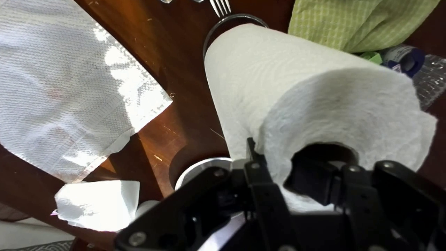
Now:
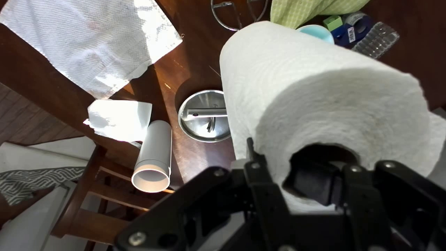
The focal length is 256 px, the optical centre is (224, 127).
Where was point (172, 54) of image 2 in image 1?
[161, 118]
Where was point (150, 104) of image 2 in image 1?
[137, 182]
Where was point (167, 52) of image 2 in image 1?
[154, 117]
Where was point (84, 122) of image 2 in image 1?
[52, 213]
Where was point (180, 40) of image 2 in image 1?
[170, 101]
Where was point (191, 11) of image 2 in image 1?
[181, 63]
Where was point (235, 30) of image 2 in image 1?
hidden
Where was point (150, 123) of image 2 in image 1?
[139, 205]
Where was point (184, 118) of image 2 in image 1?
hidden
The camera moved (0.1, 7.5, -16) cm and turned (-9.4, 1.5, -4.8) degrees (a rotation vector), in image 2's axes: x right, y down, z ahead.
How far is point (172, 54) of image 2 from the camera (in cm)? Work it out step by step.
Same point in image 1: (161, 118)
Lens distortion: small
Without the rotation = (161, 118) rotated by (9.4, -1.5, 4.8) degrees = (155, 69)
Parallax in x = 155 - 172 = -17 px
Pixels from centre = 155 - 224 = -69 px
Depth = (focal length × move right - pixels from centre × move ahead) / parallax = (256 × 0.1 - (-69) × (-16)) / (-17) = (25.6 - 1104) / (-17) = -1078.4 / (-17) = 63.4 cm
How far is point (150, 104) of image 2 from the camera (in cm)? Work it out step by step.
Same point in image 1: (137, 182)
Lens distortion: small
Without the rotation = (137, 182) rotated by (9.4, -1.5, 4.8) degrees = (129, 132)
Parallax in y = 132 - 104 = 28 px
Pixels from centre = 132 - 127 = 5 px
Depth = (focal length × move down - pixels from centre × move ahead) / parallax = (256 × 7.5 - 5 × (-16)) / 28 = (1920 - (-80)) / 28 = 2000 / 28 = 71.4 cm
